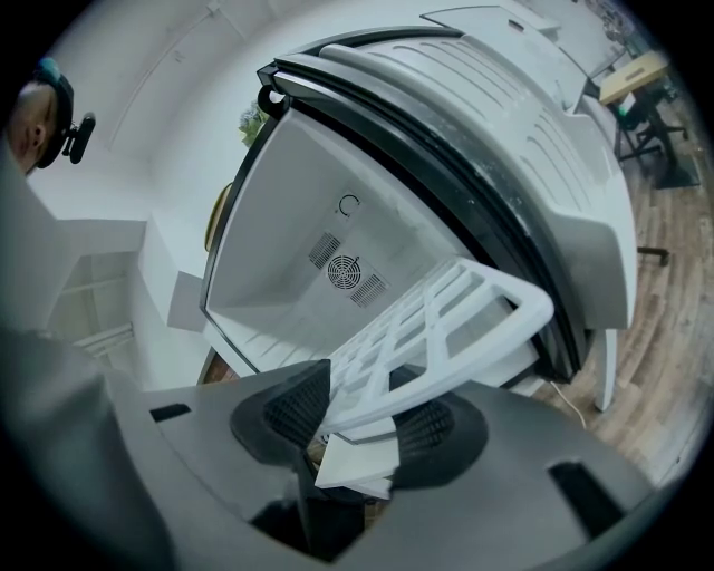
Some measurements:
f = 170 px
Input: what is distance of the spot at [243, 309] to the camera
(Unit: cm)
Output: 32.6 centimeters.
Input: From this vantage point, how far off is the spot at [416, 183] (cm)?
Output: 11.9 centimeters.
Input: When you look at this photo, can you tell me which of the two, the spot at [288, 281] or the spot at [431, 174], is positioned farther away from the camera that took it?
Output: The spot at [288, 281].
Input: Please determine how far apart the spot at [288, 281] and the spot at [431, 174] are. (Unit: cm)
Output: 42.4 centimeters.
